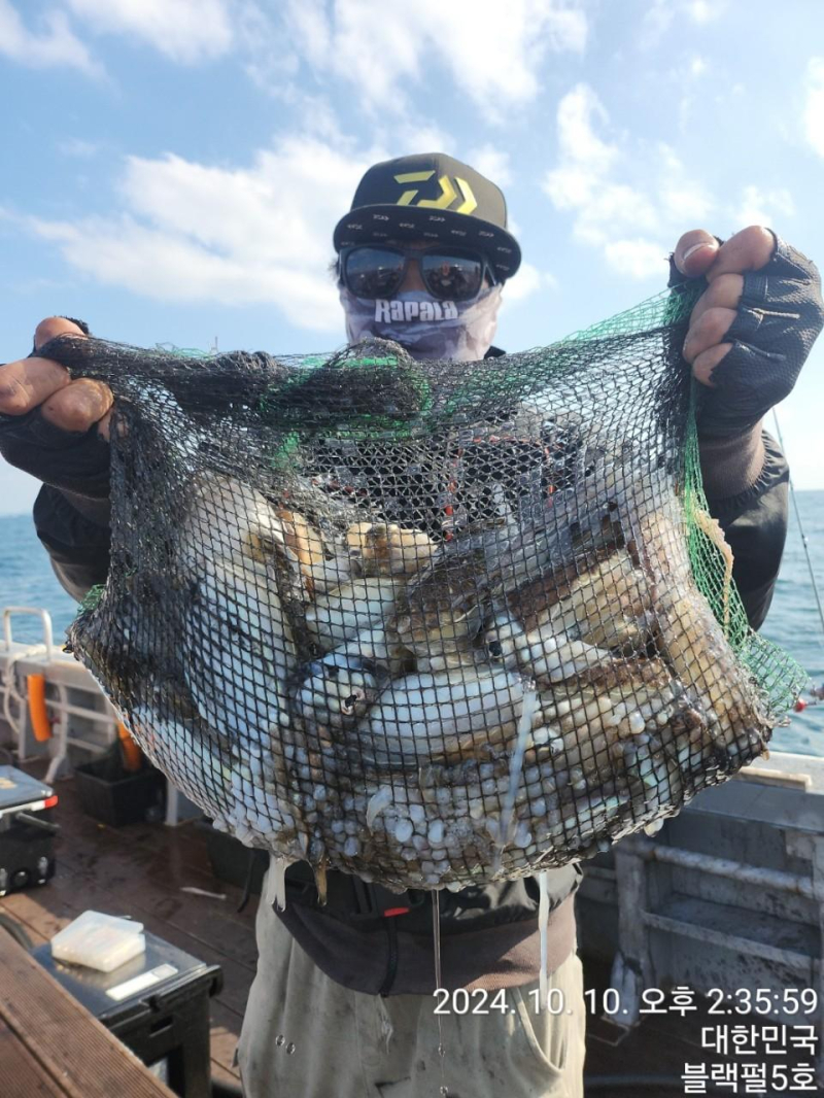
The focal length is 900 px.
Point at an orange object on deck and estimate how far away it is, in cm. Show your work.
Pixel: (38, 708)
Edges: (34, 676), (43, 743)
Apparent size = sqrt((43 - 34)**2 + (743 - 676)**2) = 68 px
Physical size ~ 18.3 cm
Depth = focal length * physical size / apparent size = 900 * 18.3 / 68 = 242.2 cm
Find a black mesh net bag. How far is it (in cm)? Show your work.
Pixel: (425, 598)
Edges: (112, 544), (793, 664)
Apparent size = sqrt((793 - 112)**2 + (664 - 544)**2) = 691 px
Physical size ~ 48.4 cm
Depth = focal length * physical size / apparent size = 900 * 48.4 / 691 = 63.0 cm
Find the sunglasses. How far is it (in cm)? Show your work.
Pixel: (431, 265)
Edges: (338, 267), (494, 276)
Apparent size = sqrt((494 - 338)**2 + (276 - 267)**2) = 156 px
Physical size ~ 17.4 cm
Depth = focal length * physical size / apparent size = 900 * 17.4 / 156 = 100.4 cm
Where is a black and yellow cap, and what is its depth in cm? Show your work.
Pixel: (432, 210)
Edges: (355, 195), (505, 222)
Apparent size = sqrt((505 - 355)**2 + (222 - 195)**2) = 152 px
Physical size ~ 17.3 cm
Depth = focal length * physical size / apparent size = 900 * 17.3 / 152 = 102.4 cm
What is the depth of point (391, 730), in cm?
58.5
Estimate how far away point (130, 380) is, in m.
0.691
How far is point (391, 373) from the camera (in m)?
0.652
